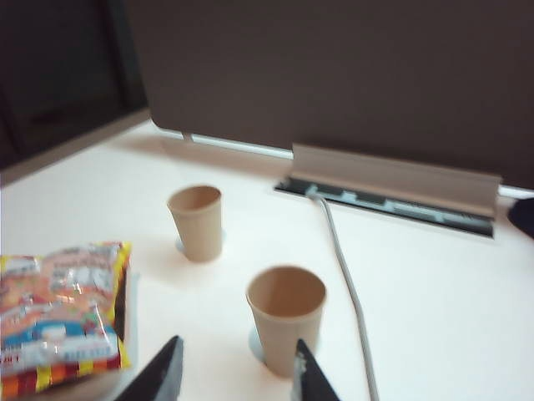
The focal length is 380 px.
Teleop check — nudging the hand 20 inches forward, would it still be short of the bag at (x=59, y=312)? No
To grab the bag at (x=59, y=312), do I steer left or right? Left
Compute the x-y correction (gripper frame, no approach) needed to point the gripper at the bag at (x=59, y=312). Left by 7.3 inches, then down by 7.2 inches
